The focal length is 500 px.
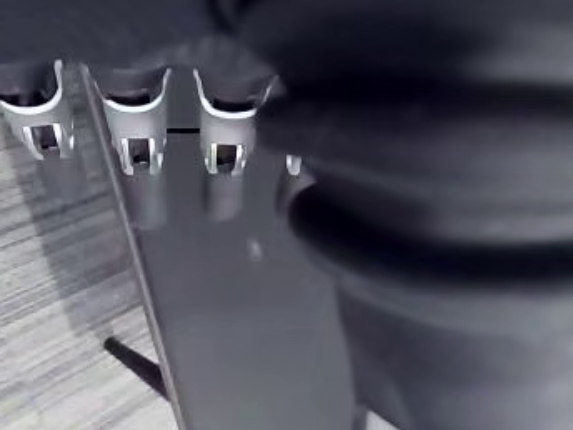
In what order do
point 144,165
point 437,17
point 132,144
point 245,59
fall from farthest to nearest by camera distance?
point 144,165, point 132,144, point 245,59, point 437,17

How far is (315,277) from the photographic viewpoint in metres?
0.28

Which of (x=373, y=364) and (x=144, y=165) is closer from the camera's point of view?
(x=373, y=364)

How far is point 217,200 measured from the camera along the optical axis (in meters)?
0.18

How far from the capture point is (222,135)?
143mm

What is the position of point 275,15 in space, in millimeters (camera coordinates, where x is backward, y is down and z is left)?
(-64, -24, 2)

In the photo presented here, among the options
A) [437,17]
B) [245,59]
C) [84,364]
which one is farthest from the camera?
[84,364]

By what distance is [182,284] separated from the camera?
0.38 metres

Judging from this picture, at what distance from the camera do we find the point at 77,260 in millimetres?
672

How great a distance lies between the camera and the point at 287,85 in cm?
7.3

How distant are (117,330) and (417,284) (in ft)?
2.42

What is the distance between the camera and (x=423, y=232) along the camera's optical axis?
6.5 centimetres

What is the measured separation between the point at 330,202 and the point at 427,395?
0.05 meters

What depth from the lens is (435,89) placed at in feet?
0.19

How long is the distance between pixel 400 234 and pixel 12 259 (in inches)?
25.59

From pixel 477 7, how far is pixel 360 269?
3.3 cm

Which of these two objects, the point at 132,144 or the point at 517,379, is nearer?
the point at 517,379

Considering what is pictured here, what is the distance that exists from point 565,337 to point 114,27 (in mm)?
79

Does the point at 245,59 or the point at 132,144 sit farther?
the point at 132,144

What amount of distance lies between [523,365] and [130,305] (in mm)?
722

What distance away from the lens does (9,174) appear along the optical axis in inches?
23.27

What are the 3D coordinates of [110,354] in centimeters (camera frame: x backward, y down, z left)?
(-72.6, 21.5, 27.0)

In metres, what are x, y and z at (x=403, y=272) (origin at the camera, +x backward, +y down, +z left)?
(-0.068, 0.008, -0.015)
